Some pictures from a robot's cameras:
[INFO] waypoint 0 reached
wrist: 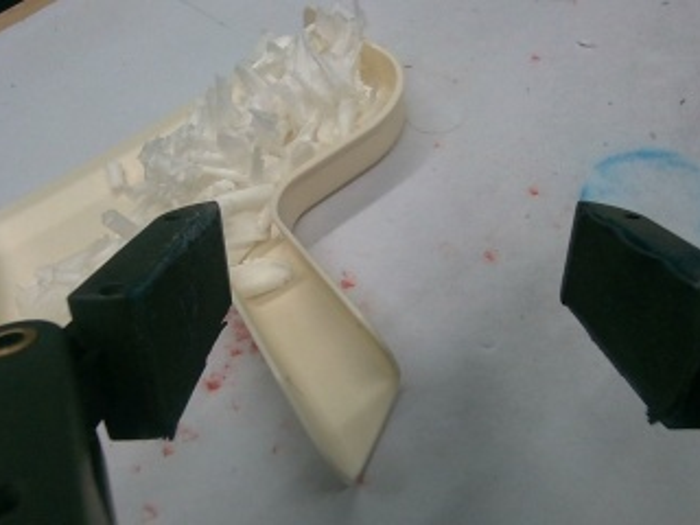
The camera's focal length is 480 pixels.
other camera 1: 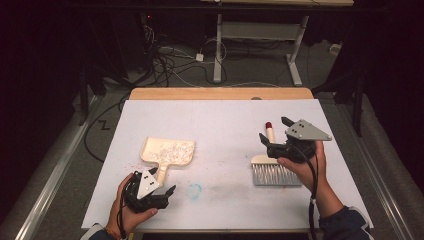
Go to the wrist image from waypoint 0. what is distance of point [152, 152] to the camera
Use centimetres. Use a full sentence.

The estimated depth of point [152, 152] from the camera is 16.7cm.

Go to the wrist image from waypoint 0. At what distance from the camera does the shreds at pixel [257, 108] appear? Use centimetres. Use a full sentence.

The shreds at pixel [257, 108] lie at roughly 17.3cm from the camera.

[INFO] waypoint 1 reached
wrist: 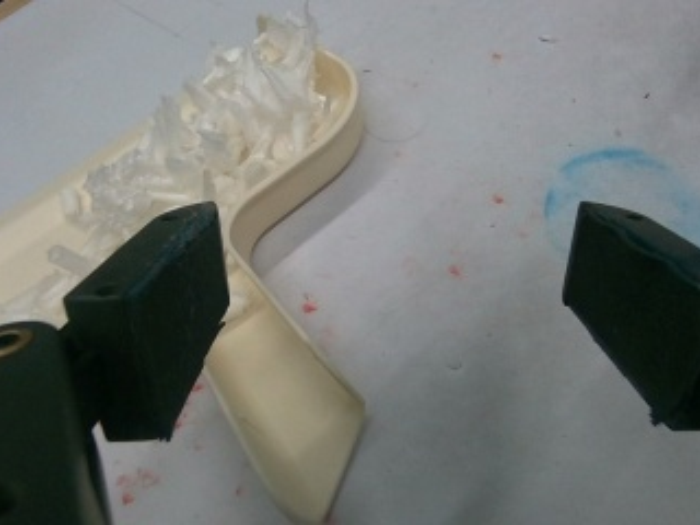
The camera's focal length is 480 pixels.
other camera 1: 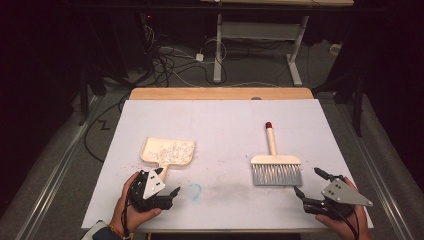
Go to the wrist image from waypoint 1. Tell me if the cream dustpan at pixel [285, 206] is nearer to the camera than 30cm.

yes

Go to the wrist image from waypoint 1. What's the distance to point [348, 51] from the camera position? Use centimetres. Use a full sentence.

From the lens, point [348, 51] is about 21.3cm away.

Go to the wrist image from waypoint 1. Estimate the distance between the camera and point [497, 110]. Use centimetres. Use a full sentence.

The range from the camera to point [497, 110] is 17.1cm.

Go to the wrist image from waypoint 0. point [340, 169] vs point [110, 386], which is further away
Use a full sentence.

Seen from the camera, of point [340, 169] and point [110, 386] the further one is point [340, 169].

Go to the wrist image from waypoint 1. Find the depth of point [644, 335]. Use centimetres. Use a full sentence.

Point [644, 335] lies at roughly 7.9cm from the camera.

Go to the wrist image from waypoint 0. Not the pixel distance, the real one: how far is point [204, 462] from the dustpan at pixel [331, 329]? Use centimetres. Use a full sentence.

The distance of point [204, 462] from the dustpan at pixel [331, 329] is about 5.1cm.

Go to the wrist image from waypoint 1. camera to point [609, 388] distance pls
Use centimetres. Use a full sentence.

From the look of it, point [609, 388] is 11.3cm from the camera.

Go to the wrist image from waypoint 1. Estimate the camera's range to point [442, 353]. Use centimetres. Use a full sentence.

Point [442, 353] appears at a camera distance of 12.9cm.

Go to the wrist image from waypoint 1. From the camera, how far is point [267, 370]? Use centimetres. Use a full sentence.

The camera's distance to point [267, 370] comes out to 14.0cm.

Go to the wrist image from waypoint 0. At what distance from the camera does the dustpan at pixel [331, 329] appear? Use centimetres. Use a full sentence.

From the look of it, the dustpan at pixel [331, 329] is 14.6cm from the camera.

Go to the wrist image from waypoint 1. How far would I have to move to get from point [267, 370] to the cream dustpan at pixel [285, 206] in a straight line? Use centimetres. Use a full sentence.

From point [267, 370] to the cream dustpan at pixel [285, 206] it is 5.6cm.

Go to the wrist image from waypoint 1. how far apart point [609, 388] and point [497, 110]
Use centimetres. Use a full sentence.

Going straight from point [609, 388] to point [497, 110] covers 10.4cm.

